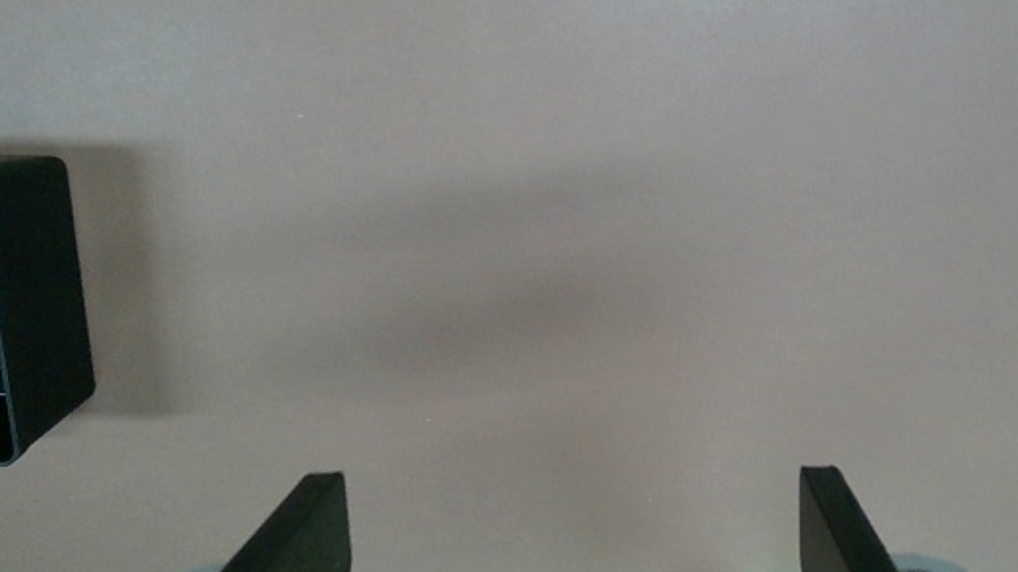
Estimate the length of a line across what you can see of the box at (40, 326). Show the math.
Actual size ≈ 22.9 cm
Opposite edges: (40, 155), (40, 435)
Size in the image = 435 - 155 = 280 px
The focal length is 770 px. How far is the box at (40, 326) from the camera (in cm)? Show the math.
Distance from the camera = focal length * actual size / size in the image = 770 * 22.9 / 280 = 63.0 cm
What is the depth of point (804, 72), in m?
0.62
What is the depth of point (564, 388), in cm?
68.5
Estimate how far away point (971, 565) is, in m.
0.71
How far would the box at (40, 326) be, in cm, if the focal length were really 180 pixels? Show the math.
Distance from the camera = focal length * actual size / size in the image = 180 * 22.9 / 280 = 14.7 cm
